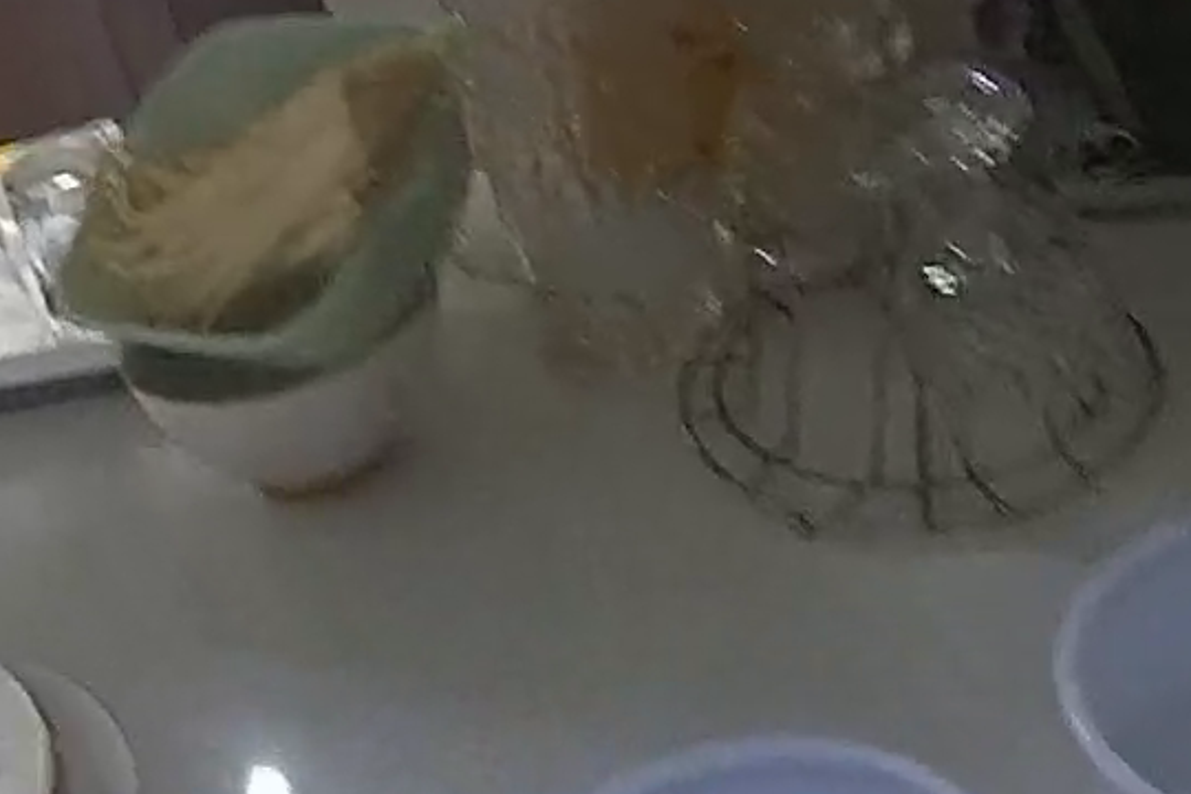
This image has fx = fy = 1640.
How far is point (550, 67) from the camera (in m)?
0.601
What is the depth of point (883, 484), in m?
0.516
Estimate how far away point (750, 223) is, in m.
0.575
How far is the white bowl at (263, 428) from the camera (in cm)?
56.6
